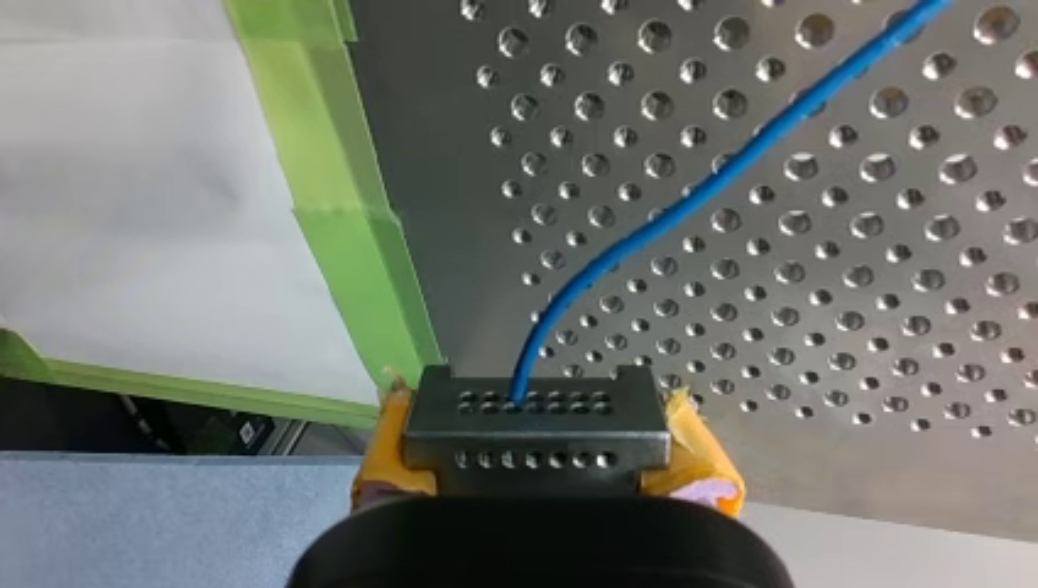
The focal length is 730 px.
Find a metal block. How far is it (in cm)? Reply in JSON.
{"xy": [571, 444], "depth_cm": 11.1}
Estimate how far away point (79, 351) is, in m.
0.433
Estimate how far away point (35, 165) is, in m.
0.325
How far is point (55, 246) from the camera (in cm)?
36.5
